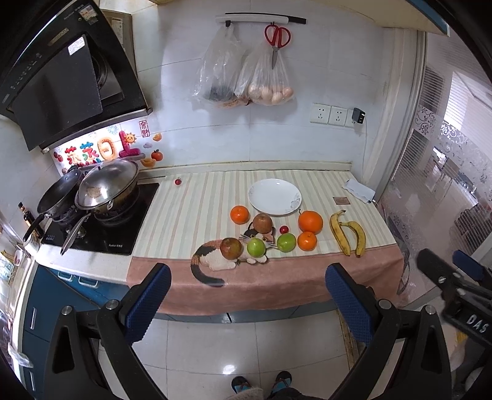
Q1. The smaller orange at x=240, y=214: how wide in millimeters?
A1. Approx. 67mm

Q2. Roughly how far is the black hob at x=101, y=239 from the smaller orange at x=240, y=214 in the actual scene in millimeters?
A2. Approx. 571mm

